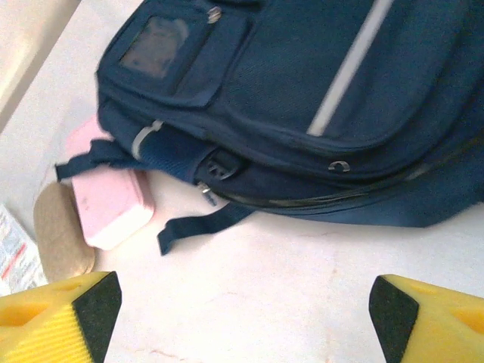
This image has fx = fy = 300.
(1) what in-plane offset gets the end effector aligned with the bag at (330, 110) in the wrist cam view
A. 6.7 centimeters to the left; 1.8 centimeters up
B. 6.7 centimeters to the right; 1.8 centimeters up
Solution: B. 6.7 centimeters to the right; 1.8 centimeters up
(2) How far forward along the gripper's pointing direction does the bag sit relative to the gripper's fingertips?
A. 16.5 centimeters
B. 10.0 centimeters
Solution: A. 16.5 centimeters
